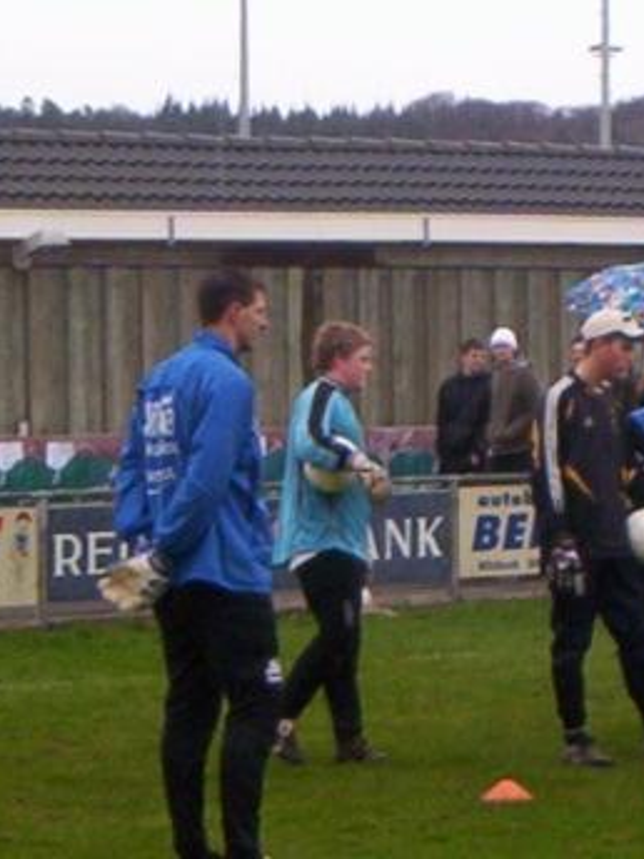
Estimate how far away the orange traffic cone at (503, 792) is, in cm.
1247.3
